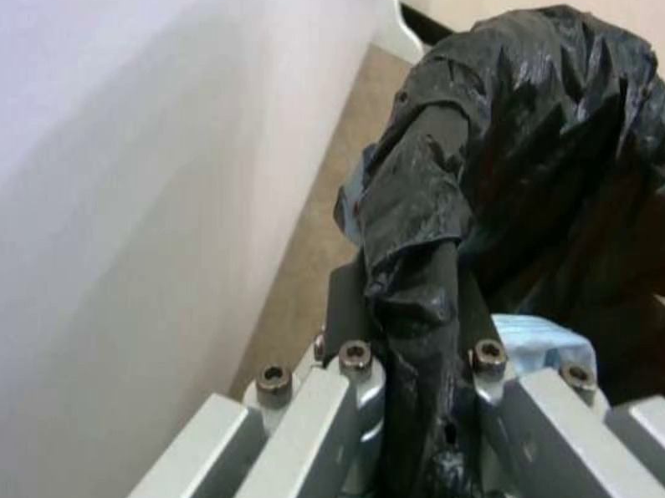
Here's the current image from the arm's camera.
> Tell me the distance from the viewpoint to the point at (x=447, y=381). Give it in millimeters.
91 mm
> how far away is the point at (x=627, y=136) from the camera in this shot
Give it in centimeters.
16.0 cm
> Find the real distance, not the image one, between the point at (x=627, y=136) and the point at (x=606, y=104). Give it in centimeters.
2.1 cm
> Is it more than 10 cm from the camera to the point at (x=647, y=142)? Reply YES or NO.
YES
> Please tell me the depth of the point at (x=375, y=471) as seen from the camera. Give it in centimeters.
9.6 cm
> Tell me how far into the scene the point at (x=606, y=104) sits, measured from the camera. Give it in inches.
5.9 in
